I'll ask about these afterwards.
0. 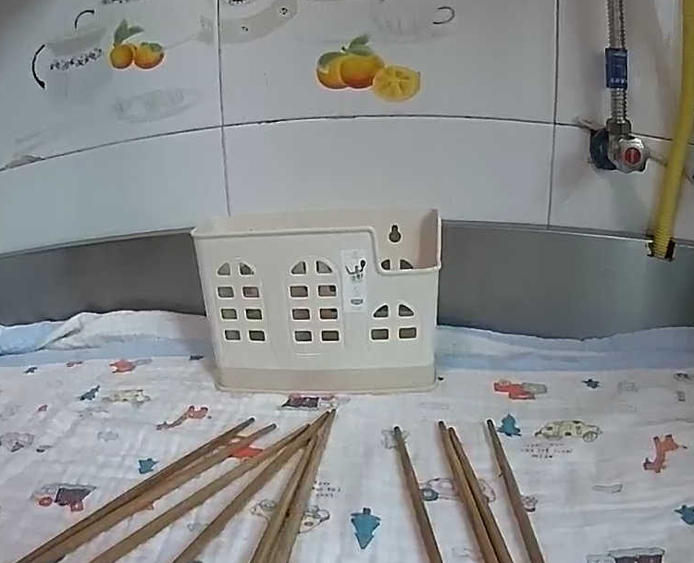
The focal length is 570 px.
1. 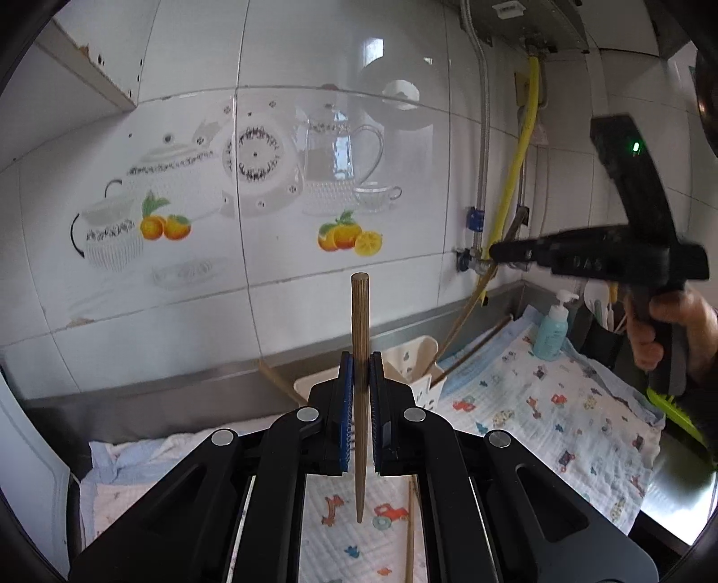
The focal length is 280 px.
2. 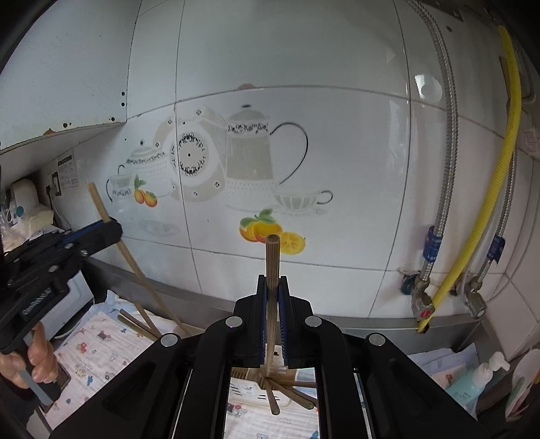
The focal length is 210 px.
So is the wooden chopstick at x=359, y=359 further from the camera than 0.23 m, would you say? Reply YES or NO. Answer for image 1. NO.
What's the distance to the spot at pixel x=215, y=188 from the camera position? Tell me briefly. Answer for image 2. That's 0.294 m.
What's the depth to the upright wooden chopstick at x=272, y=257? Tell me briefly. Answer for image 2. Estimated at 0.104 m.
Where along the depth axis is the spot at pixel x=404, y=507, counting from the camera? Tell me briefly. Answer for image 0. Roughly 0.325 m.
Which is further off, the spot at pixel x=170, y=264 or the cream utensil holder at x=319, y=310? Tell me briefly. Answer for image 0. The spot at pixel x=170, y=264 sits farther back.
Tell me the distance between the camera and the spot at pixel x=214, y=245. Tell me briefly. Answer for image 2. The spot at pixel x=214, y=245 sits about 0.339 m away.
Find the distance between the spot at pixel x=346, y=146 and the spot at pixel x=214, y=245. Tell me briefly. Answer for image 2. Just about 0.252 m.
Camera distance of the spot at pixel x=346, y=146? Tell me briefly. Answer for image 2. It's 0.229 m away.
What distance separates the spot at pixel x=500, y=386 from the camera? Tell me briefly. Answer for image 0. Approximately 0.465 m.
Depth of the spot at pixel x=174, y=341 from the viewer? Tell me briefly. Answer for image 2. It's about 0.063 m away.
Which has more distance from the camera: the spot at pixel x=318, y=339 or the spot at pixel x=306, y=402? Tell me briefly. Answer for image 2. The spot at pixel x=306, y=402 lies farther out.
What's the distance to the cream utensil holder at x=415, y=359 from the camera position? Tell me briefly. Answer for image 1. I'd say 0.379 m.
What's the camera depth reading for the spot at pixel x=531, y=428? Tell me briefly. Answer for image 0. It's 0.402 m away.
